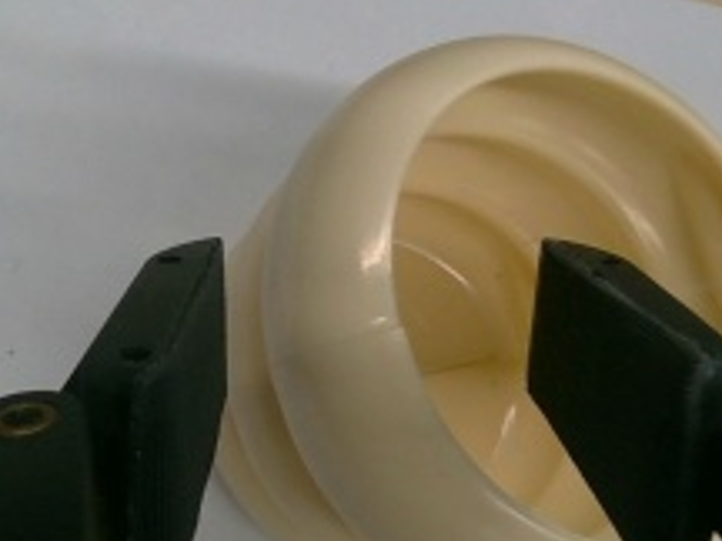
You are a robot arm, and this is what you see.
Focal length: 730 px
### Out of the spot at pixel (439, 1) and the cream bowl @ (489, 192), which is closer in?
The cream bowl @ (489, 192)

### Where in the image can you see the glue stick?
Glue stick not visible

